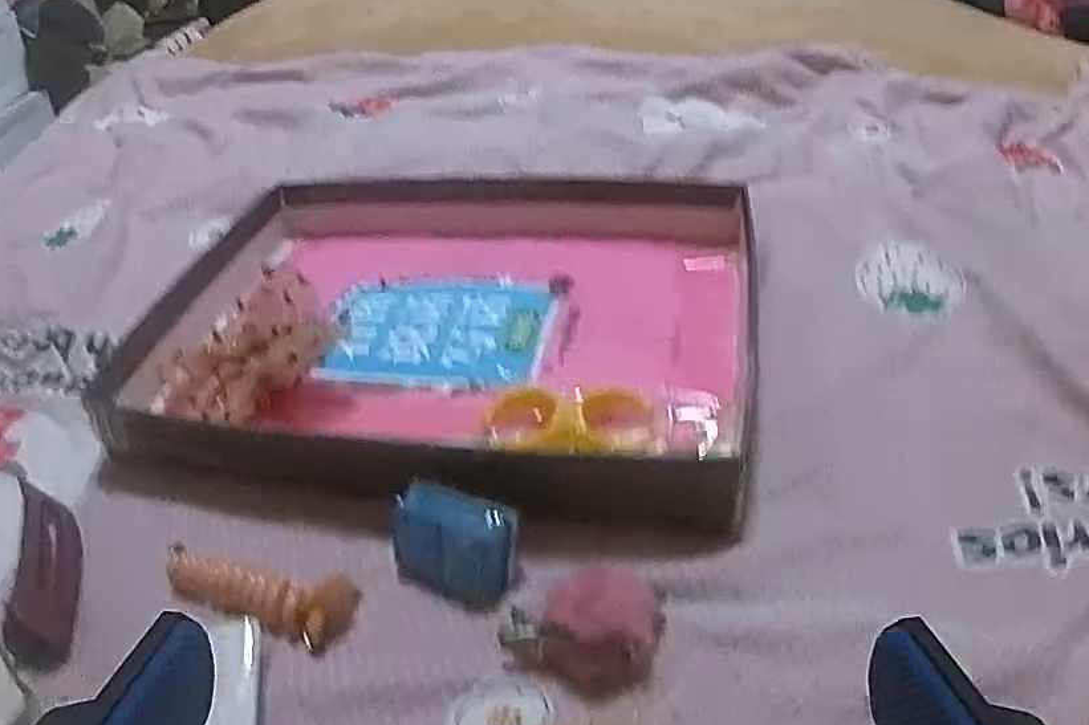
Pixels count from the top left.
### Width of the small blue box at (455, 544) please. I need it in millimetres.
48 millimetres.

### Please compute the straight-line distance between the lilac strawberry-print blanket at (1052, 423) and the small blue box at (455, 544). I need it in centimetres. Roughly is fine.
26 centimetres.

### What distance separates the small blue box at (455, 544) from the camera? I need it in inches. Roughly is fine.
11 inches.

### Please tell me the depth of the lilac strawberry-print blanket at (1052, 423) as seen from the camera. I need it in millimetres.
315 millimetres.

